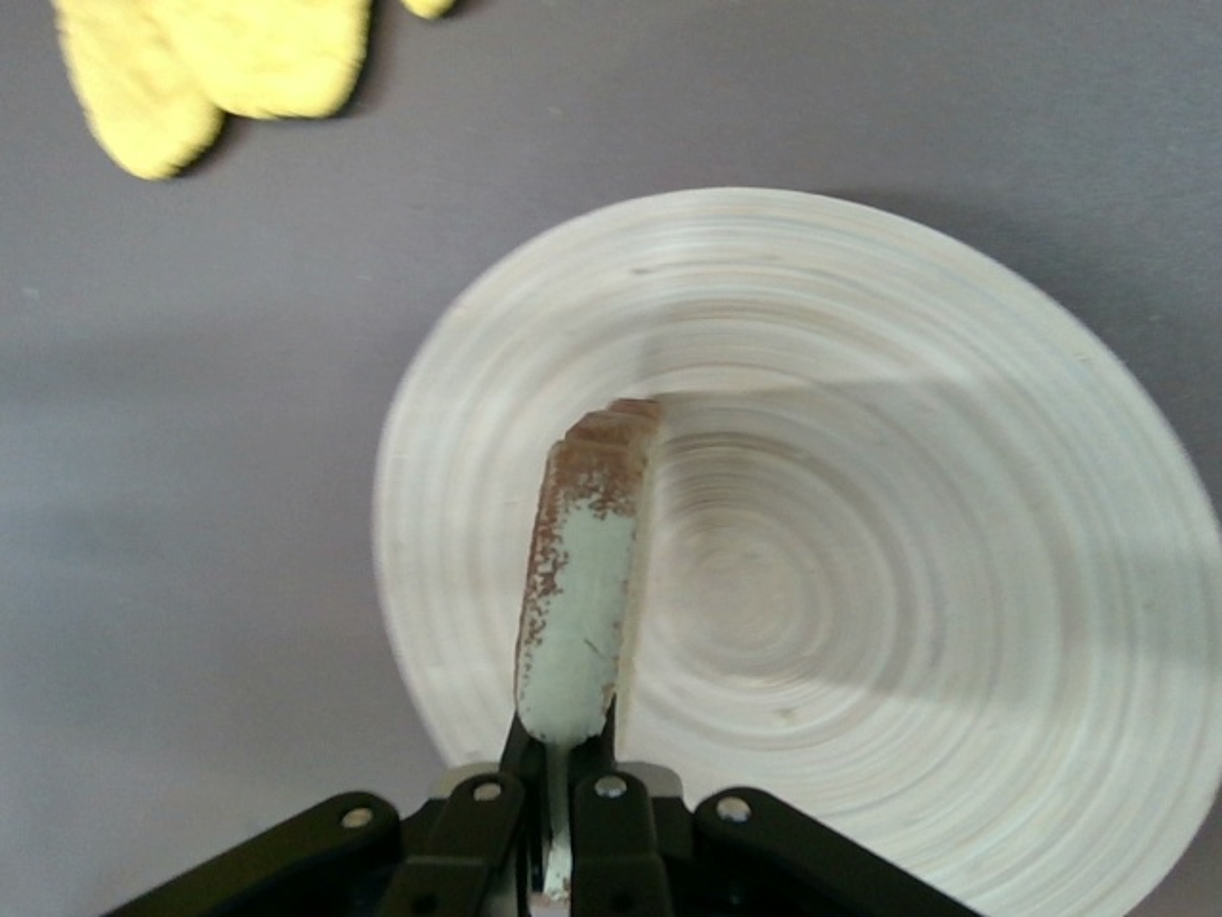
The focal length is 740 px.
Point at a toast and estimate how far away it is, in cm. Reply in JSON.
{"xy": [583, 574], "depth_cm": 13.7}
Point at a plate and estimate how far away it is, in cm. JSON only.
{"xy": [917, 574], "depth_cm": 25.1}
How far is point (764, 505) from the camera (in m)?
0.28
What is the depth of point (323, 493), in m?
0.39
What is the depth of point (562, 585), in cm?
13.7
